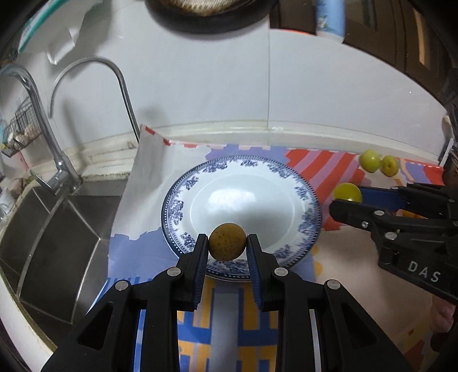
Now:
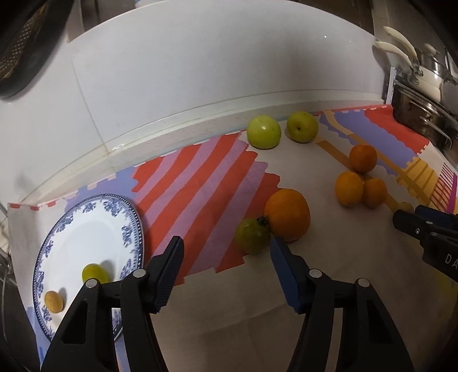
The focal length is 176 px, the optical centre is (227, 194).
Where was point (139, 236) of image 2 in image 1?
[315, 196]
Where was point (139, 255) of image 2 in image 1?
[318, 207]
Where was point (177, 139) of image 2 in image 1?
[321, 143]
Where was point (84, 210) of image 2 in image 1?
[243, 164]
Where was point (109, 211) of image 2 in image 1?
[275, 172]
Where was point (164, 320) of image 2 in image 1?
[330, 248]
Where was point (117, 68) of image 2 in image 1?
[303, 75]
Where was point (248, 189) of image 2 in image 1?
hidden
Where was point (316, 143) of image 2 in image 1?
[394, 179]
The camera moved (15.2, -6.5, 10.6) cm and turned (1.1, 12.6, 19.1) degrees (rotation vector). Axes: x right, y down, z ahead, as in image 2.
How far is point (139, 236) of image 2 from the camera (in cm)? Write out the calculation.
In image 1: (315, 196)
Lens distortion: too large to triangulate
Depth ≈ 15.0 cm
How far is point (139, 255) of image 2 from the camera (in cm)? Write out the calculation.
In image 1: (318, 207)
Lens distortion: too large to triangulate
Depth ≈ 13.5 cm
